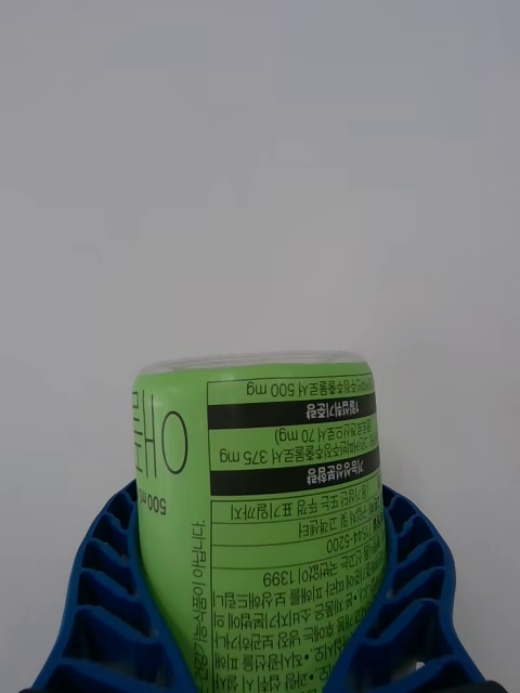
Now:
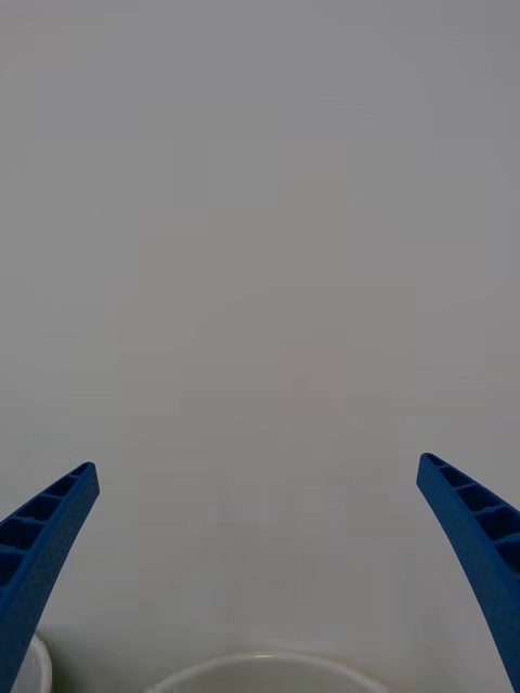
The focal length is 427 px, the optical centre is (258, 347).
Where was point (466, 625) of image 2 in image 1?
out of view
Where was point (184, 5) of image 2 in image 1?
out of view
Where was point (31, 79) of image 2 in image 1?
out of view
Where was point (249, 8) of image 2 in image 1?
out of view
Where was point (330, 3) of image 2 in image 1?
out of view
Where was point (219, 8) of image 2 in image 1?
out of view
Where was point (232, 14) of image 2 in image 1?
out of view
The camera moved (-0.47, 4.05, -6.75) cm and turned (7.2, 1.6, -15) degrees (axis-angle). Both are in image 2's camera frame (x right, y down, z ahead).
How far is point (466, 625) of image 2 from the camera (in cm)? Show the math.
Same point in image 1: out of view, so can't triangulate
Estimated depth ≈ 26.7 cm
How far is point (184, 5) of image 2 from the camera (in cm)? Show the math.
Same point in image 1: out of view, so can't triangulate
Estimated depth ≈ 33.8 cm
